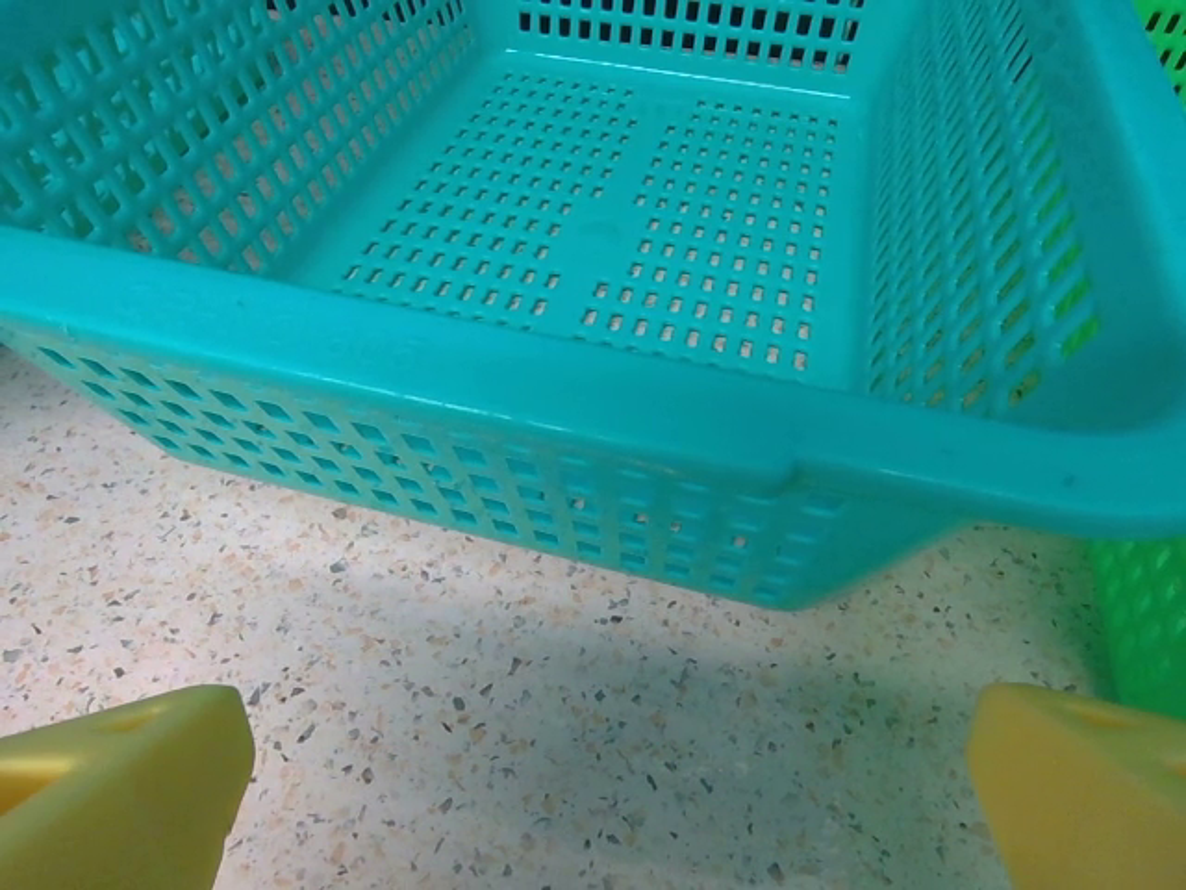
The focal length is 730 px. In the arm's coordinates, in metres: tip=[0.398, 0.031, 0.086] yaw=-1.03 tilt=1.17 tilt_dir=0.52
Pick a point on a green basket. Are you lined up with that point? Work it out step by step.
Green basket: pixel (1138, 575)
Going straight down, the gripper lands at: (590, 855)
Offset right in the image ≈ 0.119 m
Offset up in the image ≈ 0.048 m
Image right, in the arm's axes = (cos(yaw), sin(yaw)) = (cos(-1.03), sin(-1.03)) = (0.515, -0.857)
Image up, in the arm's axes = (-sin(yaw), cos(yaw)) = (0.857, 0.515)
Move = offset right × image right + offset up × image up = 0.119 × (0.515, -0.857) + 0.048 × (0.857, 0.515) = (0.102, -0.077) m
New position = tip + move = (0.398, 0.031) + (0.102, -0.077) = (0.500, -0.046) m
Distance to move = √(0.102² + (-0.077)²) = 0.128 m
Lined up (within 0.02 m)? 0.128 ≥ 0.02, so no
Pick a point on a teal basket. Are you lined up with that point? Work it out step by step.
Teal basket: pixel (738, 297)
Going straight down, the gripper lands at: (590, 855)
Offset right in the image ≈ 0.051 m
Offset up in the image ≈ 0.175 m
Image right, in the arm's axes = (cos(yaw), sin(yaw)) = (cos(-1.03), sin(-1.03)) = (0.515, -0.857)
Image up, in the arm's axes = (-sin(yaw), cos(yaw)) = (0.857, 0.515)
Move = offset right × image right + offset up × image up = 0.051 × (0.515, -0.857) + 0.175 × (0.857, 0.515) = (0.176, 0.046) m
New position = tip + move = (0.398, 0.031) + (0.176, 0.046) = (0.574, 0.077) m
Distance to move = √(0.176² + 0.046²) = 0.182 m
Lined up (within 0.02 m)? 0.182 ≥ 0.02, so no
